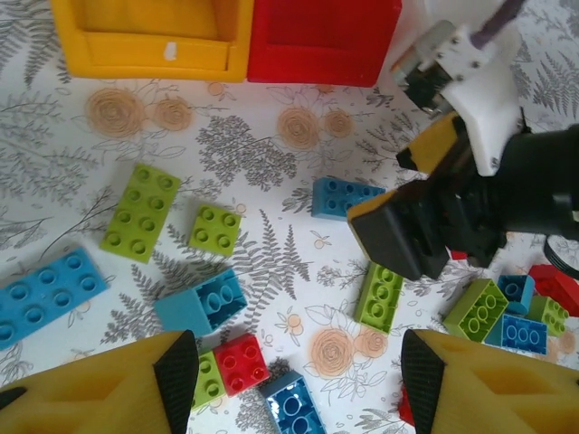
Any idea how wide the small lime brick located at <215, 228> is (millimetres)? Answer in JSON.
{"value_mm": 32}

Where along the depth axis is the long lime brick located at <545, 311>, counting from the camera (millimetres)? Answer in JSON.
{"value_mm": 365}

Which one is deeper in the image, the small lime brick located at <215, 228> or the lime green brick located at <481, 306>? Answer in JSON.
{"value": "lime green brick"}

